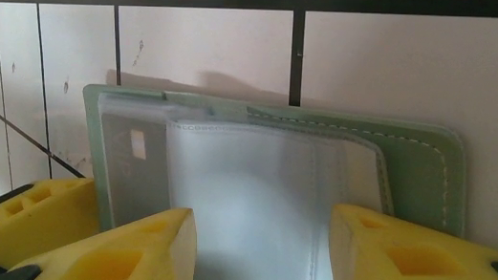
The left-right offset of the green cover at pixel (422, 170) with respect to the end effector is 4 cm right.
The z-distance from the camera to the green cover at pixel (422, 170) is 8 cm.
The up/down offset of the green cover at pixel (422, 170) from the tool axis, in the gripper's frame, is 2 cm up.
